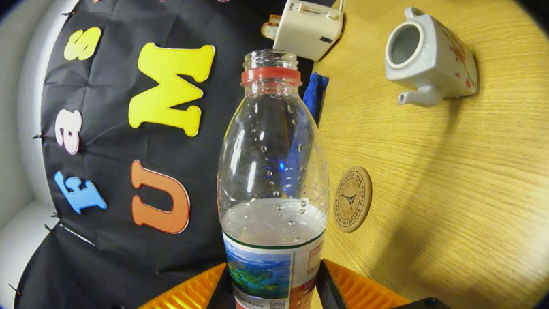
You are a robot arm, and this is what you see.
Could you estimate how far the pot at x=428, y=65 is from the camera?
Around 3.9 inches

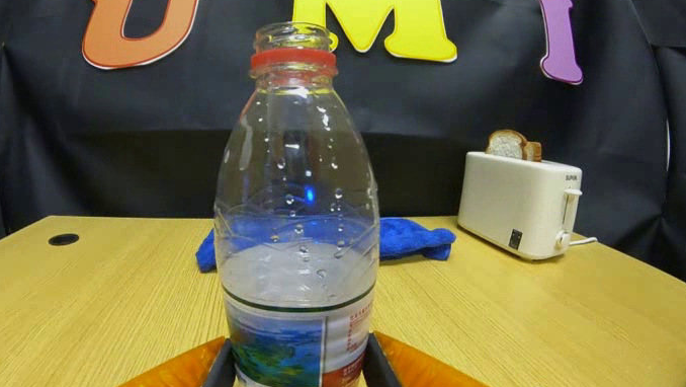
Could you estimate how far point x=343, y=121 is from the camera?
Around 3.9 inches

